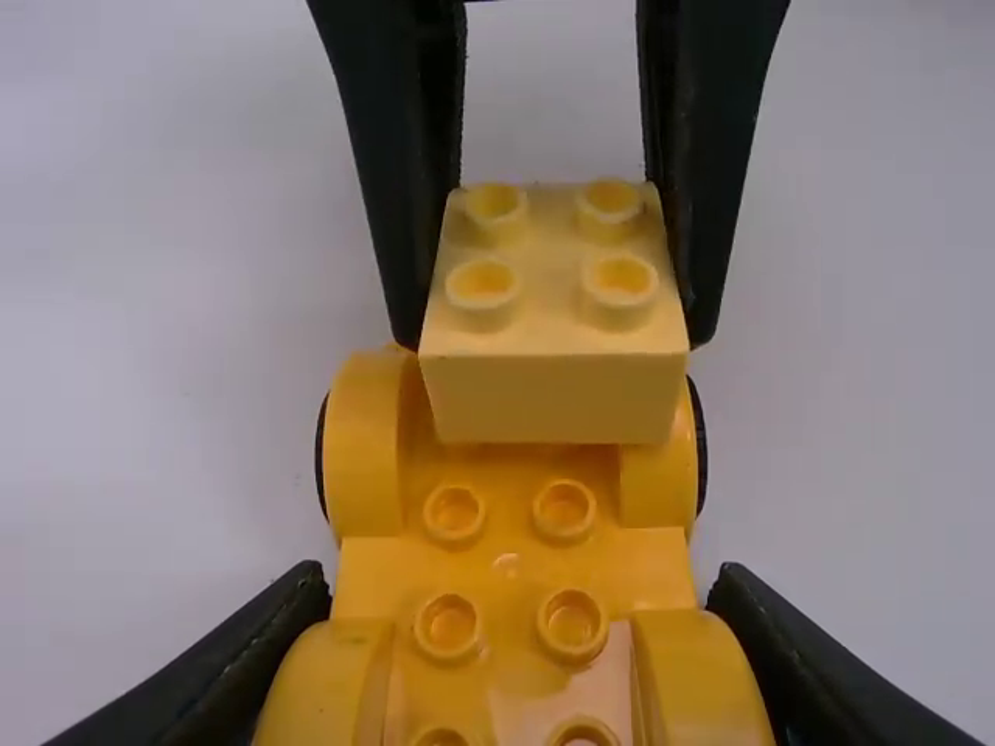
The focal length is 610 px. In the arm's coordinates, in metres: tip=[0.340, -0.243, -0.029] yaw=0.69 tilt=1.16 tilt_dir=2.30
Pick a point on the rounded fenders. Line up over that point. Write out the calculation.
Rounded fenders: pixel (363, 453)
Going straight down, the gripper lands at: (513, 599)
Offset right in the picture ≈ -0.020 m
Offset up in the picture ≈ 0.015 m
Picture right, in the arm's axes = (cos(yaw), sin(yaw)) = (cos(0.69), sin(0.69)) = (0.771, 0.637)
Picture up, in the arm's axes = (-sin(yaw), cos(yaw)) = (-0.637, 0.771)
Move = offset right × picture right + offset up × picture up = -0.020 × (0.771, 0.637) + 0.015 × (-0.637, 0.771) = (-0.025, -0.001) m
Target = tip + move = (0.340, -0.243) + (-0.025, -0.001) = (0.315, -0.244) m
Length of the move = √((-0.025)² + (-0.001)²) = 0.025 m
Already lined up (within 0.02 m)? 0.025 ≥ 0.02, so no
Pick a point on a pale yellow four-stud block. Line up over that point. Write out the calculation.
Pale yellow four-stud block: pixel (554, 334)
Going straight down, the gripper lands at: (513, 599)
Offset right in the picture ≈ 0.009 m
Offset up in the picture ≈ 0.019 m
Picture right, in the arm's axes = (cos(yaw), sin(yaw)) = (cos(0.69), sin(0.69)) = (0.771, 0.637)
Picture up, in the arm's axes = (-sin(yaw), cos(yaw)) = (-0.637, 0.771)
Move = offset right × picture right + offset up × picture up = 0.009 × (0.771, 0.637) + 0.019 × (-0.637, 0.771) = (-0.005, 0.020) m
Target = tip + move = (0.340, -0.243) + (-0.005, 0.020) = (0.335, -0.223) m
Length of the move = √((-0.005)² + 0.020²) = 0.021 m
Already lined up (within 0.02 m)? 0.021 ≥ 0.02, so no
